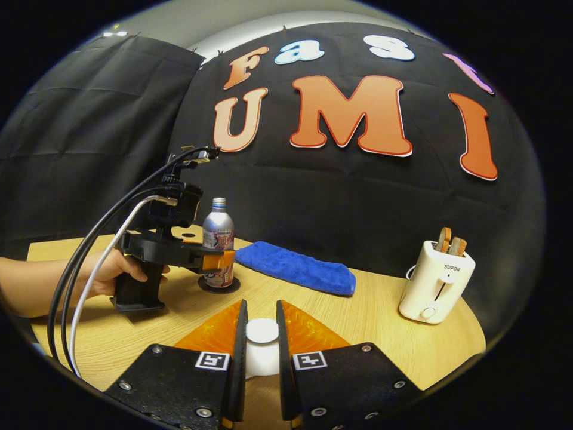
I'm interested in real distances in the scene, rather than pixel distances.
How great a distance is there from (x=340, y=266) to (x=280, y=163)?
400 mm

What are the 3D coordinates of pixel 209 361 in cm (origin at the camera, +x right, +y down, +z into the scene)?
(-3.2, 7.5, 5.6)

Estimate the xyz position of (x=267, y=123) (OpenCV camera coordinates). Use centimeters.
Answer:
(-5.5, -36.5, 59.7)

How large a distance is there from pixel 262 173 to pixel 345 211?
1.005 feet

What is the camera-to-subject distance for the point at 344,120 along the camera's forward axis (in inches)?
18.51

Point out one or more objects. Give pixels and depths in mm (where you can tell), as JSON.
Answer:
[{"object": "blue cloth", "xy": [297, 269], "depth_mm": 472}, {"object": "white toaster", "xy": [434, 280]}, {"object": "white teacup lid", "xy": [262, 332], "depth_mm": 101}]

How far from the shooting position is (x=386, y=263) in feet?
1.623

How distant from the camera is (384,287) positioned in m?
0.432

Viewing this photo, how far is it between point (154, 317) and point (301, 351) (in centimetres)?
27.5

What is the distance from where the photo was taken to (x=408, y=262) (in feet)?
1.507

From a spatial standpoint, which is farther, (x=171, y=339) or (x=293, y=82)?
(x=293, y=82)

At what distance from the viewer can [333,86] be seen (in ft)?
1.510

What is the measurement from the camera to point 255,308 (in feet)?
1.003

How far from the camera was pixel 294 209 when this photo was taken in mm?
596

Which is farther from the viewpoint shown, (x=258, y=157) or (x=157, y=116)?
(x=157, y=116)

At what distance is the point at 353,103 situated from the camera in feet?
1.454

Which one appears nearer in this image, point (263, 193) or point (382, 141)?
point (382, 141)

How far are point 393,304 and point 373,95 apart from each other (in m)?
0.613
